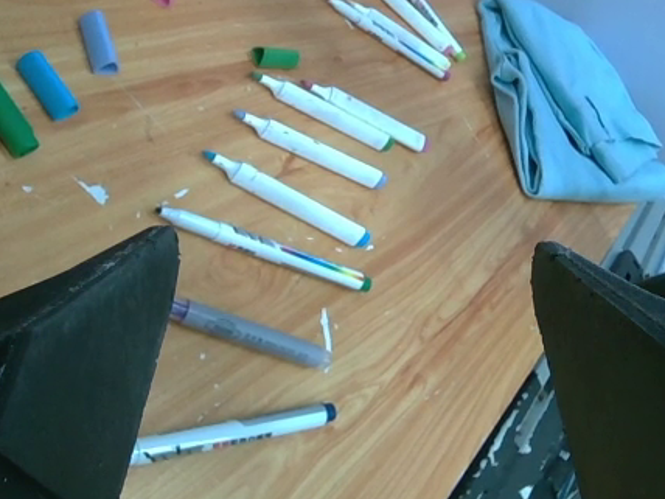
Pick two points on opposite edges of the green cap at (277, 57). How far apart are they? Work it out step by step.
Actual size ≈ 3.0 cm
Edge pixels: (251, 56), (298, 59)
Apparent size = √((298 - 251)² + (59 - 56)²) = 47 px
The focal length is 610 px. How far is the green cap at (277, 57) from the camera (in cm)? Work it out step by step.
Depth = focal length · actual size / apparent size = 610 · 3.0 / 47 = 38.9 cm
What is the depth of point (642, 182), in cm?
64.8
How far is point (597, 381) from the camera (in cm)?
10.5
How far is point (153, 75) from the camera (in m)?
0.315
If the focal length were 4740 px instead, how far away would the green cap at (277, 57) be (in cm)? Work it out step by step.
Depth = focal length · actual size / apparent size = 4740 · 3.0 / 47 = 302.6 cm
